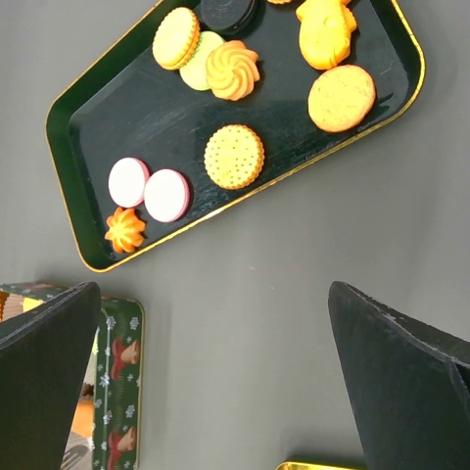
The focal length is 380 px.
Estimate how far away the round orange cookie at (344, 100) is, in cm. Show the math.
Physical size ≈ 4.1 cm
Endpoints: (319, 76), (362, 118)
Apparent size = √((362 − 319)² + (118 − 76)²) = 60 px
Depth = focal length × physical size / apparent size = 380 × 4.1 / 60 = 26.0 cm
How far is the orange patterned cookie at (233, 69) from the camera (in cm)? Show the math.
Physical size ≈ 4.2 cm
Endpoints: (233, 40), (233, 100)
Apparent size = 100 − 40 = 60 px
Depth = focal length × physical size / apparent size = 380 × 4.2 / 60 = 26.6 cm
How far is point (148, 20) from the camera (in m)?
0.324
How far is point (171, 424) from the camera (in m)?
0.338
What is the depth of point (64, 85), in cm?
40.7
